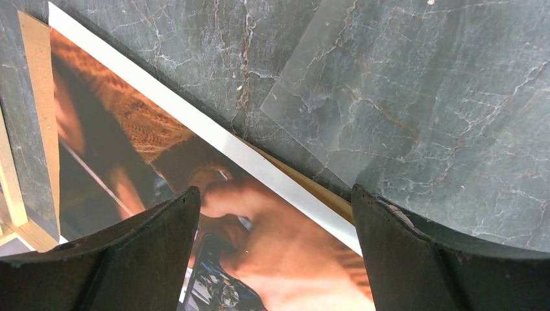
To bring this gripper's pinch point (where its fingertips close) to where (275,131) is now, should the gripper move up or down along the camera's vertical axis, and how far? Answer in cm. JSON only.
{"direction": "up", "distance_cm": 3.2}

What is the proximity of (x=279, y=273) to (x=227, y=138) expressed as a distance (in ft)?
0.348

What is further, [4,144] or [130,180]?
[4,144]

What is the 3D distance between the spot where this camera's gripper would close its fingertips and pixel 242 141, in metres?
0.037

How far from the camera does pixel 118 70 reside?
7.07 inches

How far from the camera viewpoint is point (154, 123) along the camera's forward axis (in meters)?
0.189

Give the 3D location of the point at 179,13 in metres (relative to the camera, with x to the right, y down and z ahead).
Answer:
(-0.055, -0.078, 0.152)

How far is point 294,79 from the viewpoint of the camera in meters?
0.140

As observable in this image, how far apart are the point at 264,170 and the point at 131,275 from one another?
9.6 cm

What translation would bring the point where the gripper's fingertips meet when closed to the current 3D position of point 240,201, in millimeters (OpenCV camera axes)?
(-24, 11, 38)

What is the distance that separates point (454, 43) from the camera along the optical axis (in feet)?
0.350

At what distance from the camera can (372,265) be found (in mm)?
118

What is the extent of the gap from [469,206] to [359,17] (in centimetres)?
9.9

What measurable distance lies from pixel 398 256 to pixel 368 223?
0.031 meters

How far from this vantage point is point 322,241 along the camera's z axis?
0.171m

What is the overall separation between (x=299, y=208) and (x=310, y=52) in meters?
0.088

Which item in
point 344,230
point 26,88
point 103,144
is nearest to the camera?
point 344,230

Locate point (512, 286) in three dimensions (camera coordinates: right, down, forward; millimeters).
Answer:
(43, 24, 51)

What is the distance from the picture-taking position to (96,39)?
0.578 ft

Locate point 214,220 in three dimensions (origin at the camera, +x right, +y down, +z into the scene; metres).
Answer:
(-0.048, 0.048, 0.208)

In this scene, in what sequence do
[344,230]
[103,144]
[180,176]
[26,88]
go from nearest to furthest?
[344,230] → [180,176] → [103,144] → [26,88]

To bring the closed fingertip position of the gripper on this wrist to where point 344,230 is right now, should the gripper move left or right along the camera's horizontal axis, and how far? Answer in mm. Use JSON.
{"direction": "right", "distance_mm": 39}

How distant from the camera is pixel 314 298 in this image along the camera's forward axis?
0.196 m

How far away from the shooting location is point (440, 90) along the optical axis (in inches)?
4.53

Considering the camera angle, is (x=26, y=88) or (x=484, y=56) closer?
(x=484, y=56)

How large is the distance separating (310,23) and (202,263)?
20.8 centimetres

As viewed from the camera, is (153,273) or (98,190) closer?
(153,273)
